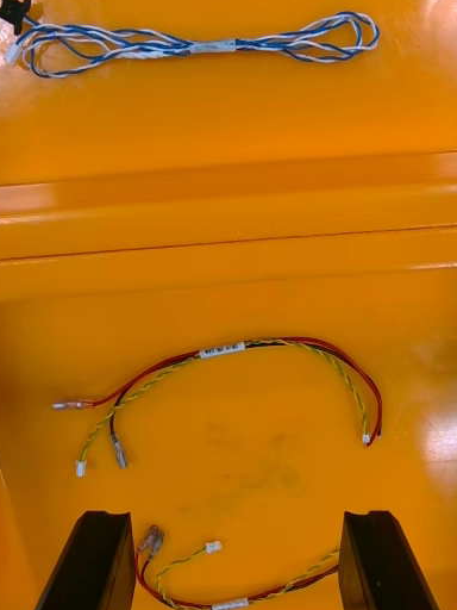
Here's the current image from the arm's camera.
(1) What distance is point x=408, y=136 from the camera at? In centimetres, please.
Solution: 20.9 centimetres.
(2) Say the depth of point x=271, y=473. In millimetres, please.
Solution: 274 millimetres.
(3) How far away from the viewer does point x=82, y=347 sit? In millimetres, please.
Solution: 245 millimetres.
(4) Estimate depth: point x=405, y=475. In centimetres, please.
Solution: 27.5 centimetres.
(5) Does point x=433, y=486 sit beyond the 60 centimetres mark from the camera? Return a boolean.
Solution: False
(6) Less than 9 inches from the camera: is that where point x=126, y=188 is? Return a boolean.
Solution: True
